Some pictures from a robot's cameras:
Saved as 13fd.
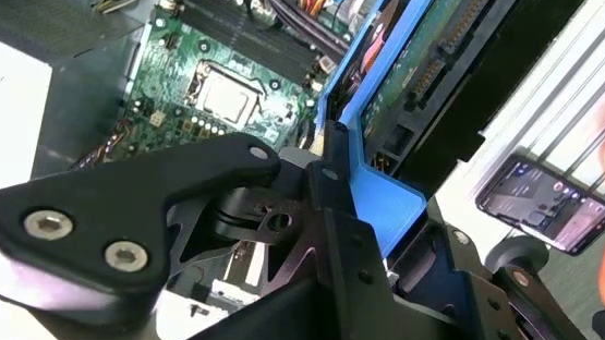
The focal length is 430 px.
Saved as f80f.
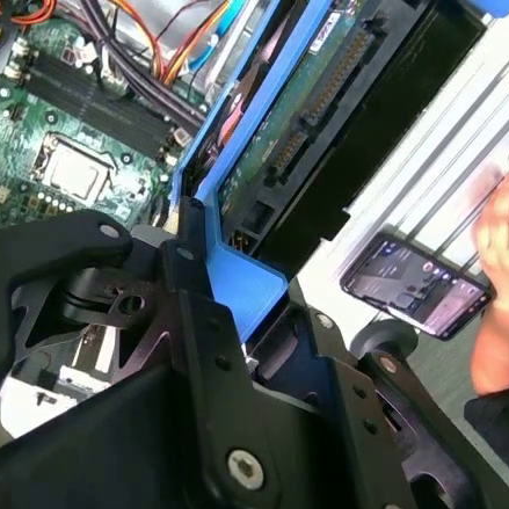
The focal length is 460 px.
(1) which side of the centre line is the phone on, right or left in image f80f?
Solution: right
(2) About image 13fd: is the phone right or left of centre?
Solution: right
